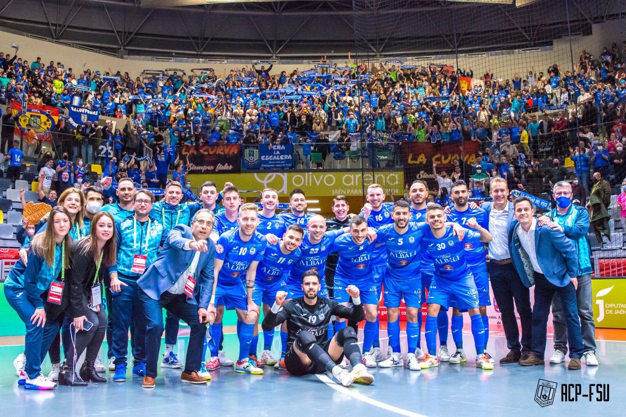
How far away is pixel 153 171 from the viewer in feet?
67.4

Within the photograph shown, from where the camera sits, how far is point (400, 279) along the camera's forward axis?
310 inches

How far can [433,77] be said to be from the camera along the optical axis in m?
25.0

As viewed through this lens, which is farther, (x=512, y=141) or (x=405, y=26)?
(x=405, y=26)

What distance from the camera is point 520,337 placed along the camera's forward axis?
1099 centimetres

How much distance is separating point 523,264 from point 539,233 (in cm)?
48

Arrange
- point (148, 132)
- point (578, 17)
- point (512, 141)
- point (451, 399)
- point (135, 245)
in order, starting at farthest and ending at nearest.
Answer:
point (578, 17)
point (148, 132)
point (512, 141)
point (135, 245)
point (451, 399)

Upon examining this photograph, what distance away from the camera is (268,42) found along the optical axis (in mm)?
33688

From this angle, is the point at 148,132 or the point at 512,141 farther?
the point at 148,132

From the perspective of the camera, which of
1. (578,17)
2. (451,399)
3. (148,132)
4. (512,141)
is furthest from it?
(578,17)

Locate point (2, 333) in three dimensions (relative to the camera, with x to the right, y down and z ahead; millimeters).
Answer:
(-5901, 2379, 11227)

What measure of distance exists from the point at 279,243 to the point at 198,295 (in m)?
1.36

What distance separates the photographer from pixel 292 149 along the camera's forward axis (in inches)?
818

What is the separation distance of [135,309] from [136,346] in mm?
487

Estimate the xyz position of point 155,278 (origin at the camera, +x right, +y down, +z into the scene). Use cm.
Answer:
(-171, 76, 641)

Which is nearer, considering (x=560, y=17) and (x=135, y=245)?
(x=135, y=245)

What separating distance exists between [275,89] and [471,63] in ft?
33.8

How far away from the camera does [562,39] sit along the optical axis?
94.1 ft

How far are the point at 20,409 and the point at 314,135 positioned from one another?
16.8m

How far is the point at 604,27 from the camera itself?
27234 mm

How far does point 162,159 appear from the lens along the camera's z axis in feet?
68.7

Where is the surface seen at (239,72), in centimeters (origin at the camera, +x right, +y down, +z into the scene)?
(-371, -688, 2986)

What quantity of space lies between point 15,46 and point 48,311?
73.8 ft
